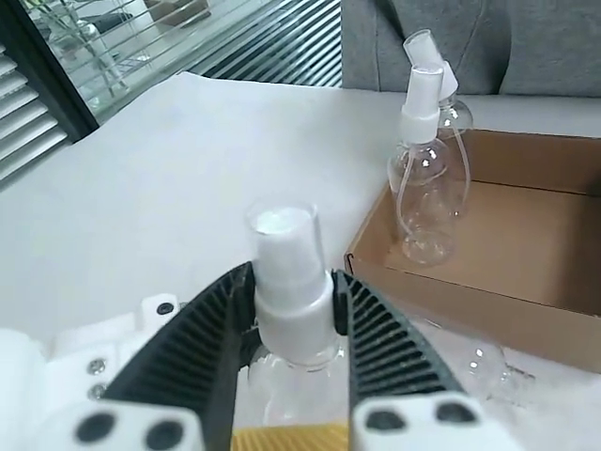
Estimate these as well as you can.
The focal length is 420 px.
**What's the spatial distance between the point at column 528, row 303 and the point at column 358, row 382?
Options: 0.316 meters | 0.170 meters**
0.170 meters

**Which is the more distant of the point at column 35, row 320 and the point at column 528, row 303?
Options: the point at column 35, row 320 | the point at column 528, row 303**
the point at column 35, row 320

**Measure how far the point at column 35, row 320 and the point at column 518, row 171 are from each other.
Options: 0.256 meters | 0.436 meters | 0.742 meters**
0.436 meters

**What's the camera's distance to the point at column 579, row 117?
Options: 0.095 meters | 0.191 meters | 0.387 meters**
0.387 meters

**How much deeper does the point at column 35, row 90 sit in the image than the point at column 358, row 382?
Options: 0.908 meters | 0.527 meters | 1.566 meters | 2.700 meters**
0.527 meters

